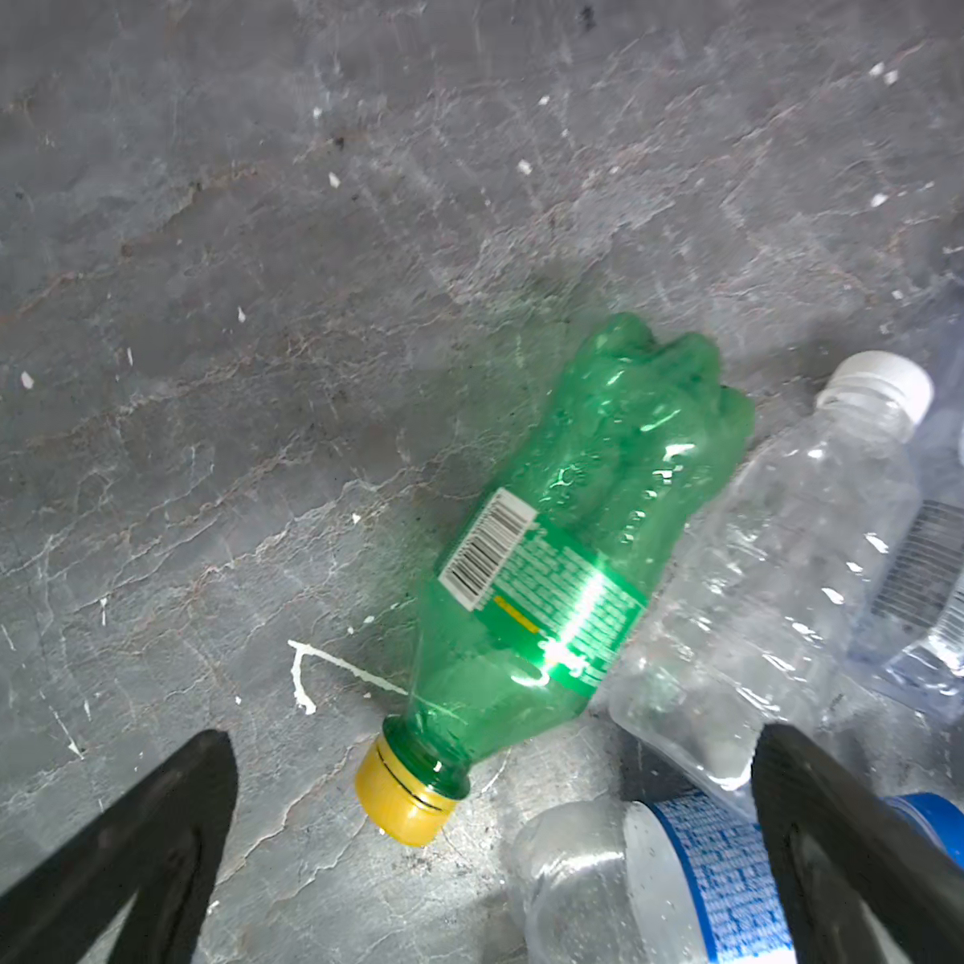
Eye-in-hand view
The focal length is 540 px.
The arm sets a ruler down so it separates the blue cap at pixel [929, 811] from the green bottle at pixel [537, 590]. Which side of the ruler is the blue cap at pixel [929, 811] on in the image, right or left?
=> right
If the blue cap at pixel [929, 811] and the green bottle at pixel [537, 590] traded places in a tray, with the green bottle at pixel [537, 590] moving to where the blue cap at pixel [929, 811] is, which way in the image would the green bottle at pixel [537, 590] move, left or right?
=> right
